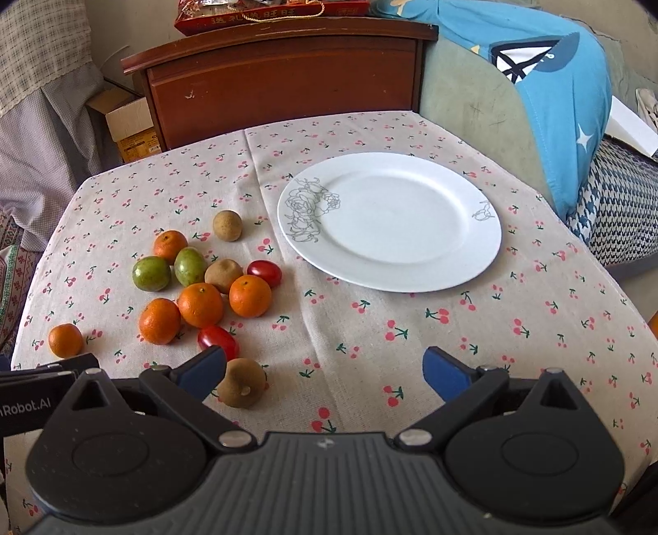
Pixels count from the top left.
Operator: For pixel <223, 392> and pixel <431, 437>, which is farther from the camera?
Robot: pixel <223, 392>
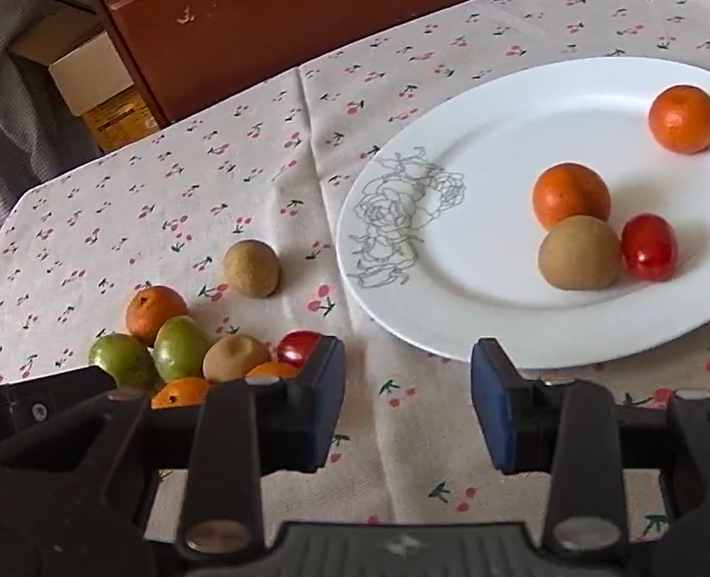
Operator: For pixel <639, 261> and pixel <209, 198>, which is farther from the camera?
Robot: pixel <209, 198>
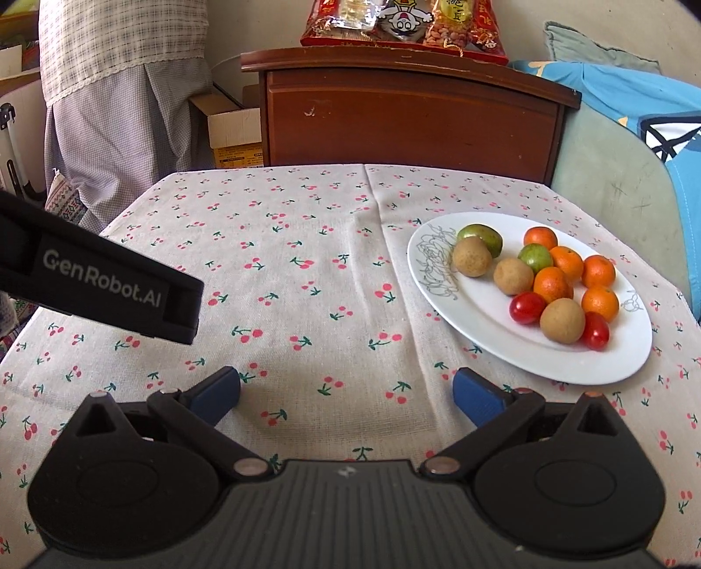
Operator: For pixel <534, 131> and pixel <217, 80>, which is farther from the camera?
Robot: pixel <217, 80>
